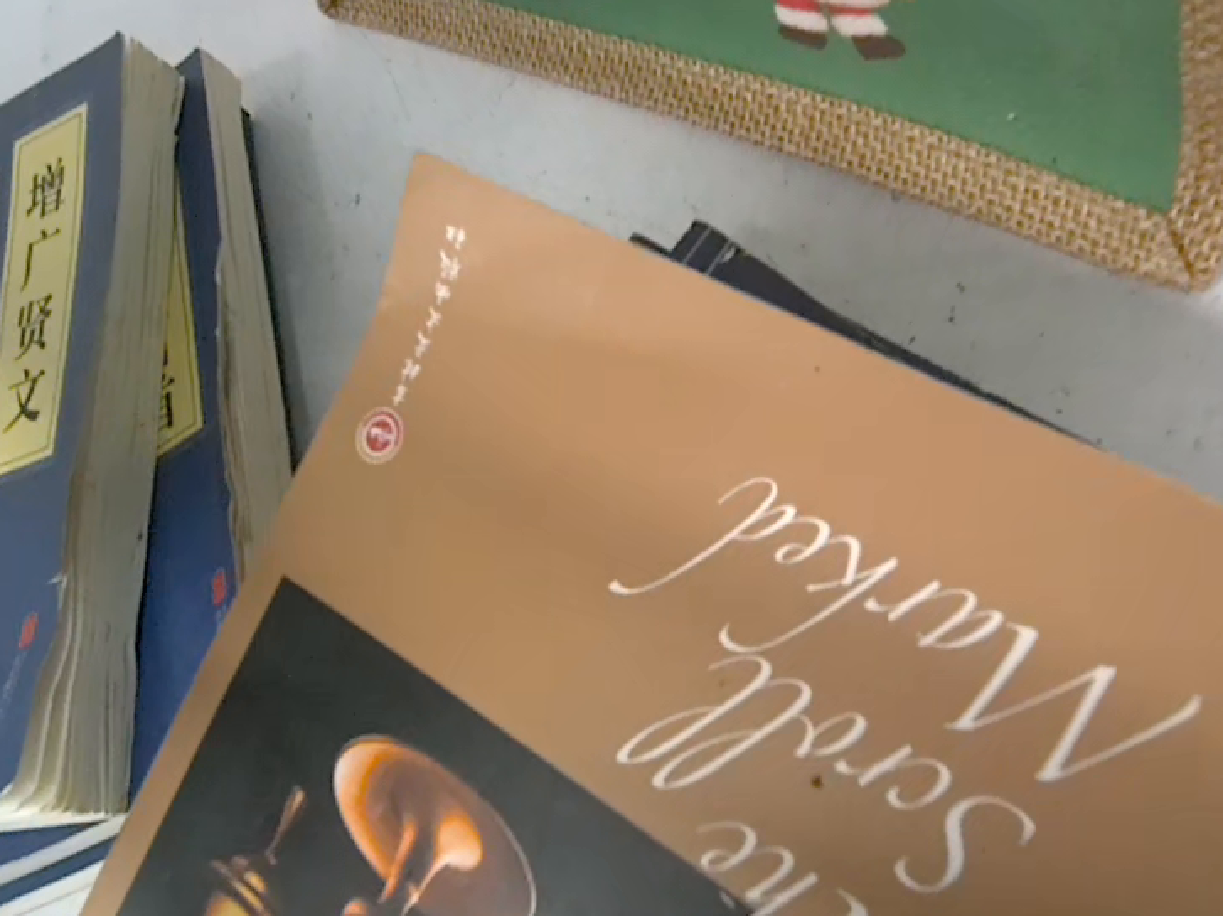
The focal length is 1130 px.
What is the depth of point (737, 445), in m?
0.149
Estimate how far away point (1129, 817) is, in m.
0.121
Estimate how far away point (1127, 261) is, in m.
0.213
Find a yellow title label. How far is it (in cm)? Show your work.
Location: (42, 248)
Endpoints: (17, 470), (56, 122)
Size in the image = sqrt((56 - 17)^2 + (470 - 122)^2) = 350 px
True size ≈ 9.0 cm
Distance from the camera = focal length * true size / size in the image = 1130 * 9.0 / 350 = 29.1 cm
